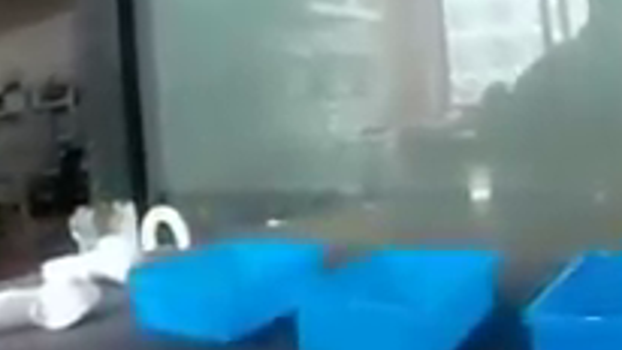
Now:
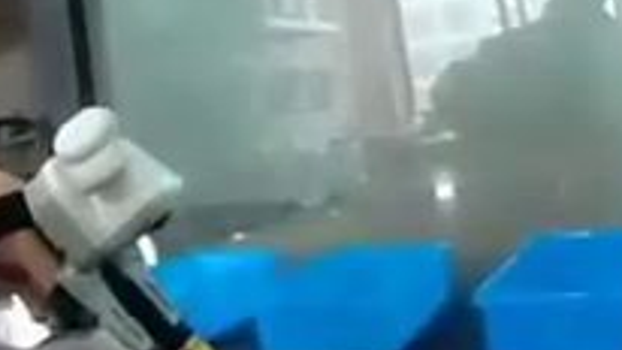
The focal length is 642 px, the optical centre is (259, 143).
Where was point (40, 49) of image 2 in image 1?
[84, 19]
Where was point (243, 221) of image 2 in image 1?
[279, 208]
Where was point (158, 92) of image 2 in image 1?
[200, 69]
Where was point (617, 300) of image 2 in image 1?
out of view
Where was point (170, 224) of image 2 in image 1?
[205, 207]
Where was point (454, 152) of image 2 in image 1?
[492, 153]
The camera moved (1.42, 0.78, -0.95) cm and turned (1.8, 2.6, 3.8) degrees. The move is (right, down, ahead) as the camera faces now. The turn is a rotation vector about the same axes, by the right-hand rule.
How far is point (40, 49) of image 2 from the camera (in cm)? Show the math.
In image 1: (84, 19)
Lens distortion: too large to triangulate
Depth: about 111.0 cm
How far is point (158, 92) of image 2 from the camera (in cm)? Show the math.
In image 1: (200, 69)
Lens distortion: small
With the camera's turn undone = (200, 69) rotated by (-1.8, -2.6, -3.8) degrees = (167, 94)
Parallax in x = 167 - 158 = 9 px, too small to triangulate
Depth: about 100.0 cm
